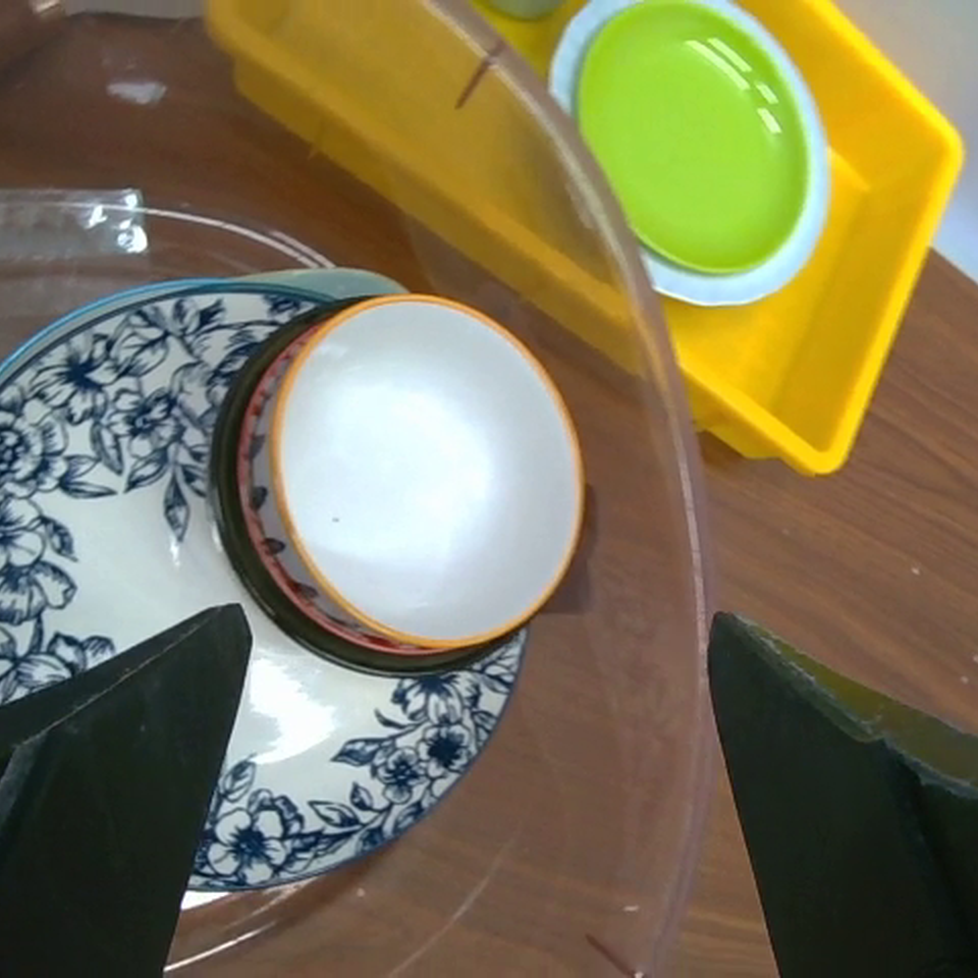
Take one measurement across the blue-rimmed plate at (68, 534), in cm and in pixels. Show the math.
Real span ≈ 20.5 cm
Edge pixels: (34, 351), (342, 862)
Span in pixels = √((342 − 34)² + (862 − 351)²) = 597 px
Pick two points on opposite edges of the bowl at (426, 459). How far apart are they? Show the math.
Real span ≈ 11.3 cm
Edge pixels: (360, 303), (493, 636)
Span in pixels = √((493 − 360)² + (636 − 303)²) = 359 px
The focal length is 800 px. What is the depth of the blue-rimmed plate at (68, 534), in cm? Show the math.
Depth = focal length × real span ÷ span in pixels = 800 × 20.5 ÷ 597 = 27.5 cm
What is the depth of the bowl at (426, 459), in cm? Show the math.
Depth = focal length × real span ÷ span in pixels = 800 × 11.3 ÷ 359 = 25.2 cm
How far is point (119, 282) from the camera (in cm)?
34.9
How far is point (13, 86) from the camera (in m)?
0.34
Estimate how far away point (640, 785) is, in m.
0.27
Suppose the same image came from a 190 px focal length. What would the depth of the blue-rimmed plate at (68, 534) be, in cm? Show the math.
Depth = focal length × real span ÷ span in pixels = 190 × 20.5 ÷ 597 = 6.5 cm
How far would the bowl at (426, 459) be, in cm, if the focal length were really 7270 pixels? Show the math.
Depth = focal length × real span ÷ span in pixels = 7270 × 11.3 ÷ 359 = 228.8 cm
